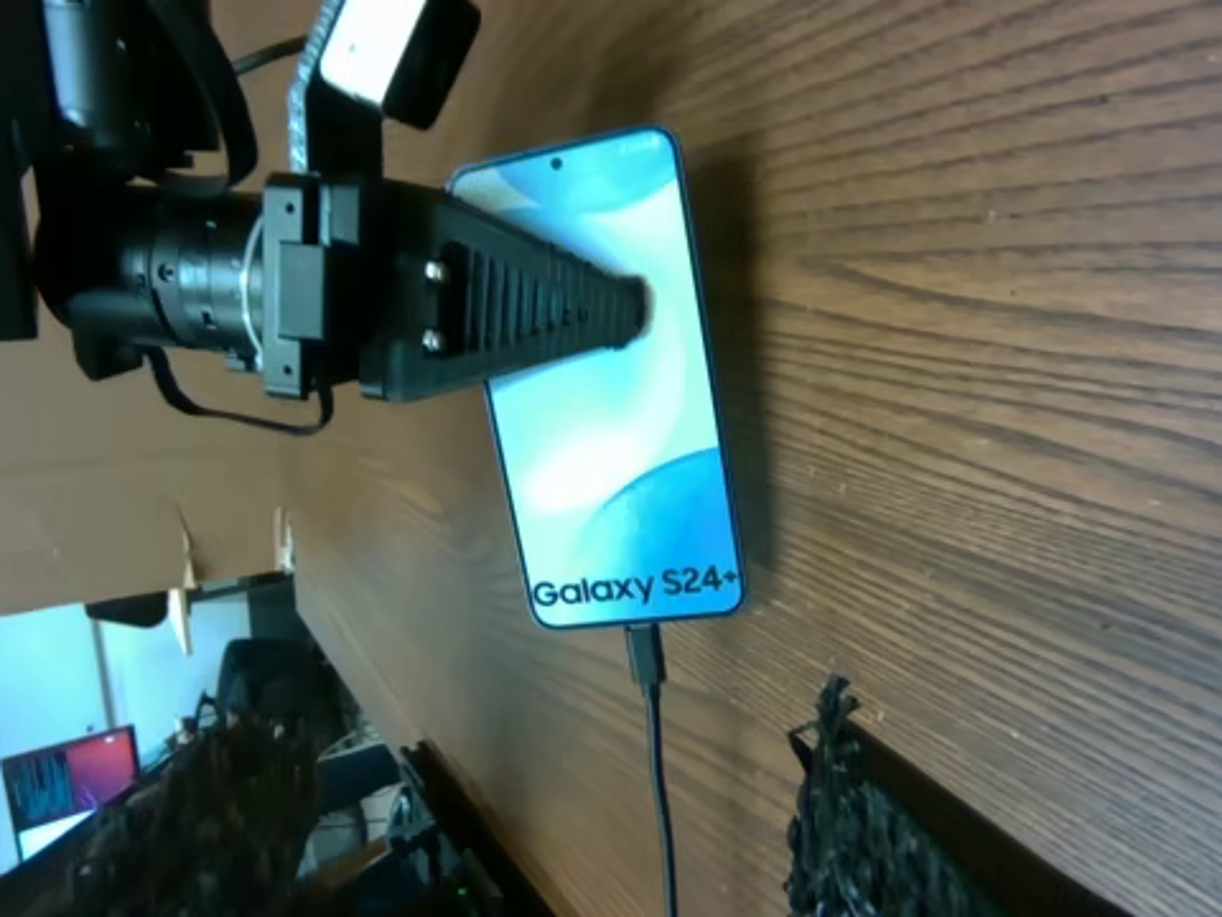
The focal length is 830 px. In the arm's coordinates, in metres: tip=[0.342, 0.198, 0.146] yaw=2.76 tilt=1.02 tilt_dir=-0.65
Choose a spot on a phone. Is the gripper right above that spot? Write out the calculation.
Phone: pixel (604, 421)
Where the gripper would land: (1172, 542)
Error right in the picture ~ -0.140 m
Error up in the picture ~ 0.011 m
Picture right, in the arm's axes = (cos(yaw), sin(yaw)) = (cos(2.76), sin(2.76)) = (-0.928, 0.372)
Picture up, in the arm's axes = (-sin(yaw), cos(yaw)) = (-0.372, -0.928)
Move = error right * picture right + error up * picture up = -0.140 * (-0.928, 0.372) + 0.011 * (-0.372, -0.928) = (0.126, -0.062) m
Target = tip + move = (0.342, 0.198) + (0.126, -0.062) = (0.468, 0.136) m
Length of the move = sqrt(0.126**2 + (-0.062)**2) = 0.140 m
Lined up (within 0.02 m)? 0.140 >= 0.02, so no
